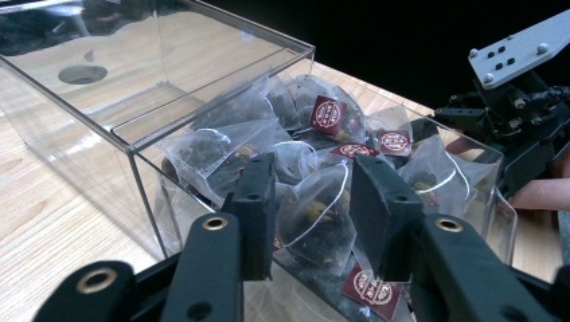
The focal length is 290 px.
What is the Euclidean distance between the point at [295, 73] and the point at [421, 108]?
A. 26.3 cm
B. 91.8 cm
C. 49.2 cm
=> A
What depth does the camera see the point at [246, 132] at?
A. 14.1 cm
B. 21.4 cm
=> A
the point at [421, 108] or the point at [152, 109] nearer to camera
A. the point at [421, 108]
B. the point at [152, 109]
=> B
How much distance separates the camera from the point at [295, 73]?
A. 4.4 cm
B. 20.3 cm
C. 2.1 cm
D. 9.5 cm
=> B
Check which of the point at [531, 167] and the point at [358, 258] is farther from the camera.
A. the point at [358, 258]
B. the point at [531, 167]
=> B
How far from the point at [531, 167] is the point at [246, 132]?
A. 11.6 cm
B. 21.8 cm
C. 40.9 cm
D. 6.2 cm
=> B
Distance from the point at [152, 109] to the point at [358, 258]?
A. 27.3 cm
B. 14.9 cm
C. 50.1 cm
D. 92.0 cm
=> A
